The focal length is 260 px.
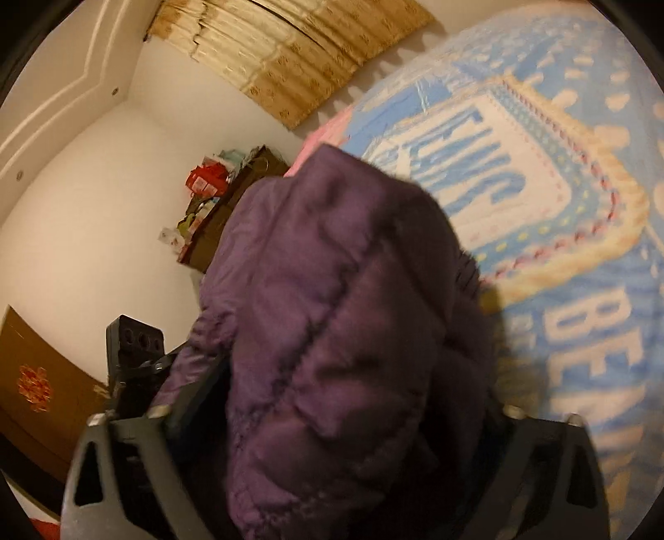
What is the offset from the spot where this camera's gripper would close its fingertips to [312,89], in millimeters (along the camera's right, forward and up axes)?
(-169, 1309, 1439)

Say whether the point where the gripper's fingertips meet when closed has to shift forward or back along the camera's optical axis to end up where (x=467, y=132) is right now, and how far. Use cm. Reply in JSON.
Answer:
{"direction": "forward", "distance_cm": 5.1}

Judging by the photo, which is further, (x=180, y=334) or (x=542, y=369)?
(x=180, y=334)

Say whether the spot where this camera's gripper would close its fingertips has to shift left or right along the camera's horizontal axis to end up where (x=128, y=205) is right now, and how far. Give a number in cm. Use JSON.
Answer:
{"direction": "left", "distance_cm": 170.5}

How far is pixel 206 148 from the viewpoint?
2070 mm

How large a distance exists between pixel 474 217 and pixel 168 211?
7.574ft

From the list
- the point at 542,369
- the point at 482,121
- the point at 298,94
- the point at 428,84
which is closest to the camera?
the point at 542,369

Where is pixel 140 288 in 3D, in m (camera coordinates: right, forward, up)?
(-1.483, 1.528, -0.027)

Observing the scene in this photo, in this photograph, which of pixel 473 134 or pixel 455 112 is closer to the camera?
pixel 473 134

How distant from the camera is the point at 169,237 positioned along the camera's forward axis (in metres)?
1.643

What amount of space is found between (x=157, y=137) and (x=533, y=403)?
2.866 meters

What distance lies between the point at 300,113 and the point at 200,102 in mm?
988

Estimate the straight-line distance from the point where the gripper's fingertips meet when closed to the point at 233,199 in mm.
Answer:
1857

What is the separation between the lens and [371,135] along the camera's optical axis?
36.6 cm

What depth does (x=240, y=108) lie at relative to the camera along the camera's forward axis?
5.498ft

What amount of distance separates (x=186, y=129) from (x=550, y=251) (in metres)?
2.823

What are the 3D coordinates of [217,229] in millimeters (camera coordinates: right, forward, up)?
(-794, 1564, 374)

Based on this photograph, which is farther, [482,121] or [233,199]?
[233,199]

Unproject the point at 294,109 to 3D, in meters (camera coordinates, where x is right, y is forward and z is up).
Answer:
(-0.316, 1.612, 1.338)

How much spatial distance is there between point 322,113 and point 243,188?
844 millimetres

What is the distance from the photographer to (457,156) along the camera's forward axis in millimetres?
178

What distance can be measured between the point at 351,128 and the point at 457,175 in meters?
0.458

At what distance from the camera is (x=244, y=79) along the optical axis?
140.2 centimetres

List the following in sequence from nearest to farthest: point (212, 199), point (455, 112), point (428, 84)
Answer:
point (455, 112), point (428, 84), point (212, 199)

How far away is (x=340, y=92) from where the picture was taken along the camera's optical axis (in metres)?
1.478

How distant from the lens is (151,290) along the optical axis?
159.8 cm

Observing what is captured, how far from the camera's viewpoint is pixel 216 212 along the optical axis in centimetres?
158.1
